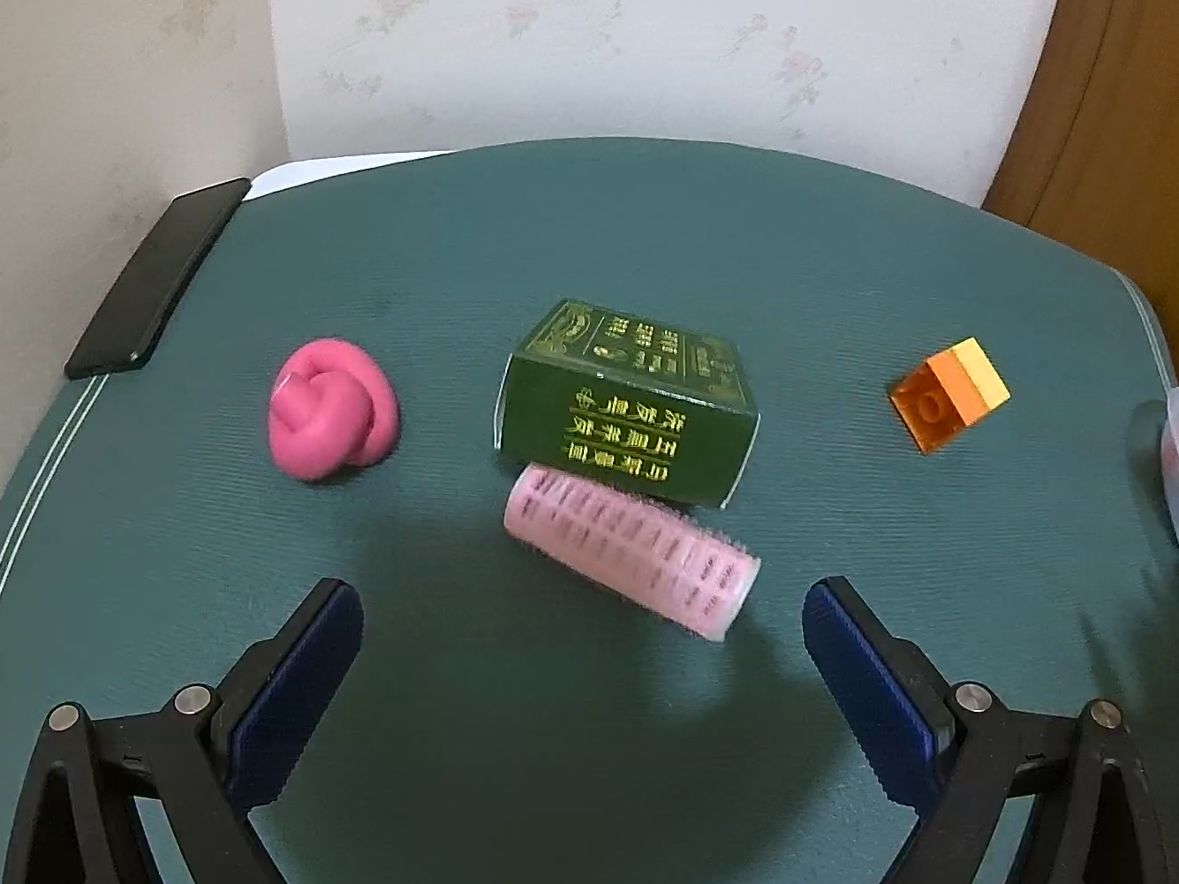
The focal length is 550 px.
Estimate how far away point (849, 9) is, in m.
0.373
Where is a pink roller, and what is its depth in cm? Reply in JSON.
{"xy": [634, 547], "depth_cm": 14.3}
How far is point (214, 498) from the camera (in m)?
0.166
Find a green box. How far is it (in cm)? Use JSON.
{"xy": [634, 404], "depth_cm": 13.6}
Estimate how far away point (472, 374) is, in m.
0.203
